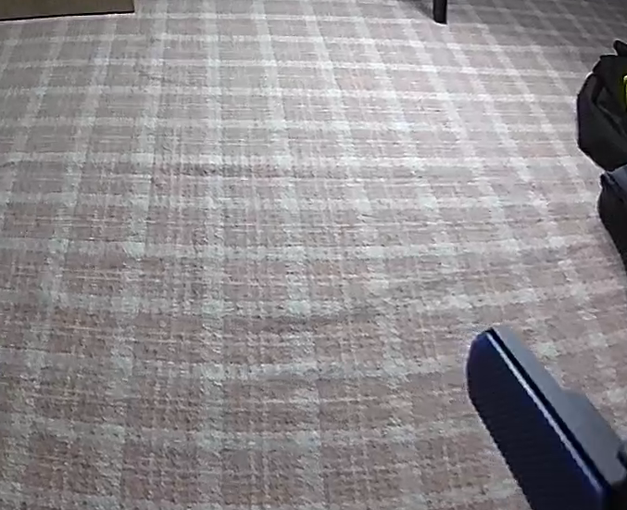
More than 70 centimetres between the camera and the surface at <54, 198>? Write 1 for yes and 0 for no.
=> 0
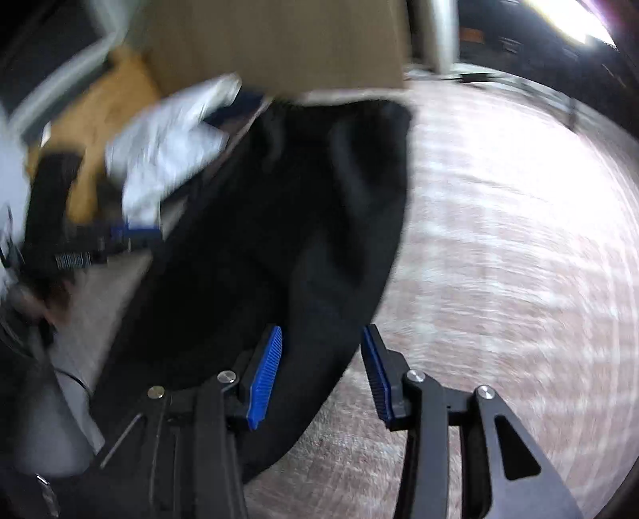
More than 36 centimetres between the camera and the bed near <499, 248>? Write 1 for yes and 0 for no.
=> 0
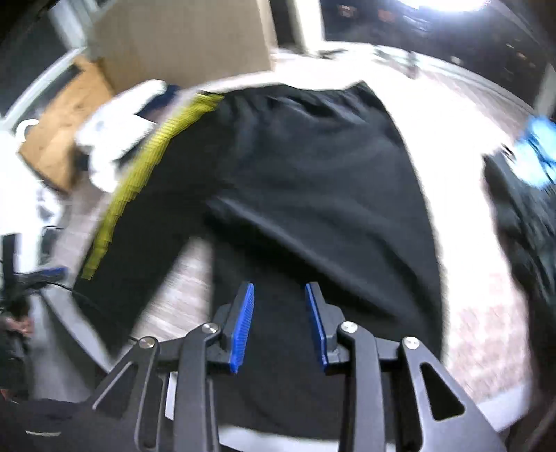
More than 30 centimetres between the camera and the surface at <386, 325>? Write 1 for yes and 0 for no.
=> 0
